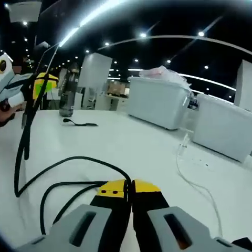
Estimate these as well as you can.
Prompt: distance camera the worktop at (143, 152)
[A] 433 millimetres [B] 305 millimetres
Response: [B] 305 millimetres

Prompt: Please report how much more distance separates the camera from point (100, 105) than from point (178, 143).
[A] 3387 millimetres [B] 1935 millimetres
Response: [A] 3387 millimetres

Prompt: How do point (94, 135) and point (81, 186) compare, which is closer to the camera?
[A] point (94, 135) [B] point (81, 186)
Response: [B] point (81, 186)

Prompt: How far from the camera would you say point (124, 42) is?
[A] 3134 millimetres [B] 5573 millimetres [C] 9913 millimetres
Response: [A] 3134 millimetres

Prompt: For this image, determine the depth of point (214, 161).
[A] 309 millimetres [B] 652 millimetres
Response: [A] 309 millimetres

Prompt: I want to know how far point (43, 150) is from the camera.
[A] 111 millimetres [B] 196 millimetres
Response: [B] 196 millimetres

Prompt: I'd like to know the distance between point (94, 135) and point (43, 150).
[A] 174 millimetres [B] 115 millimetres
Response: [A] 174 millimetres

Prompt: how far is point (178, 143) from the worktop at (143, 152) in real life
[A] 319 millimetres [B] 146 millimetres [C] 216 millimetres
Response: [C] 216 millimetres

